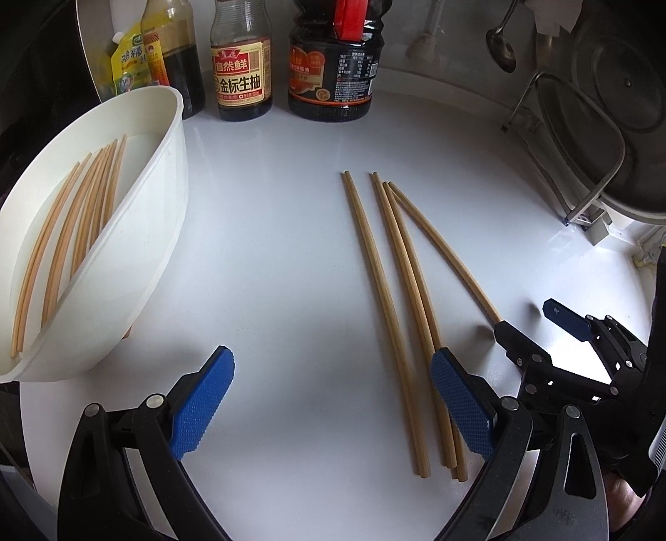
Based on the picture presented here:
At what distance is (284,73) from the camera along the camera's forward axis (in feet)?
0.926

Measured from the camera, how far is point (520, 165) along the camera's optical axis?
28.1 centimetres

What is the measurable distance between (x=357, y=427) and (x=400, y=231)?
14.0 centimetres

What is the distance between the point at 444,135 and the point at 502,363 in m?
0.279

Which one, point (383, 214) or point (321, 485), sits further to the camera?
point (383, 214)

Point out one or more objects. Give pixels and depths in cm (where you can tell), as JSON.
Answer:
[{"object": "yellow pouch", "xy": [129, 67]}, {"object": "red-handled dark jug", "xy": [333, 71], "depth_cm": 19.0}, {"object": "dark soy sauce bottle", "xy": [242, 79], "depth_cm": 19.1}, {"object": "wide white round basin", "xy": [137, 258], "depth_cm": 10.8}]

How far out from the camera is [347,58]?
0.584 feet

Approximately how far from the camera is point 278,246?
6.88 inches

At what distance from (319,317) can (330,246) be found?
5.2cm

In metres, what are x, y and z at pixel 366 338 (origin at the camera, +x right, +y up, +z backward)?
(0.020, -0.037, -0.153)

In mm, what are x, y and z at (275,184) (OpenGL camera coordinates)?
(-48, 78, -200)

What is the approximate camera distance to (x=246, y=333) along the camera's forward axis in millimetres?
146

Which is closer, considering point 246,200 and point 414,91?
point 246,200

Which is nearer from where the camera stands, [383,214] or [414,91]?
[383,214]

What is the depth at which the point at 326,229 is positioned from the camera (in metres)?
0.185

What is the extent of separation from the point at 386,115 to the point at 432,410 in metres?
0.323

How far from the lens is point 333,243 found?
0.180 meters

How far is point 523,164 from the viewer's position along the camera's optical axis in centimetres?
28.5
